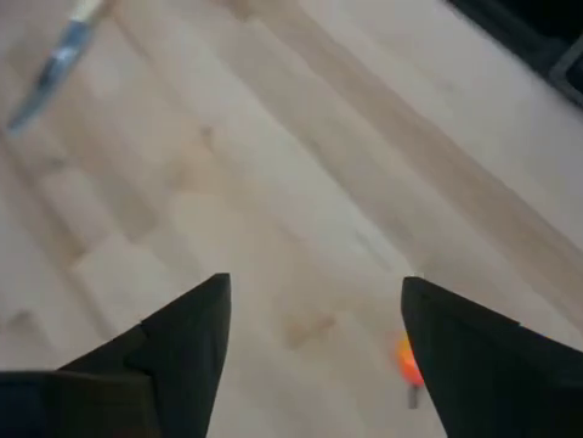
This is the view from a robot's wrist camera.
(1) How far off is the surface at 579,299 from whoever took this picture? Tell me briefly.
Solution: I'd estimate 8.7 in.
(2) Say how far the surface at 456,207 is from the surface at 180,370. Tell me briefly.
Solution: I get 8.4 in.
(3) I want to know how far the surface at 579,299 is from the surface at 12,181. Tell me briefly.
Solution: I'd say 15.5 in.
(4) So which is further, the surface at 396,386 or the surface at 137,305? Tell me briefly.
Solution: Farther: the surface at 137,305
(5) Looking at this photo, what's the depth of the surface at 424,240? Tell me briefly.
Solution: Estimated at 9.5 in.
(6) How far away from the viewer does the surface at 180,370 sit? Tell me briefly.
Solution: Somewhere near 2.7 in.
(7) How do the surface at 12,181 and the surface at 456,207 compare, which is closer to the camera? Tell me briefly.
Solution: The surface at 456,207 is closest.
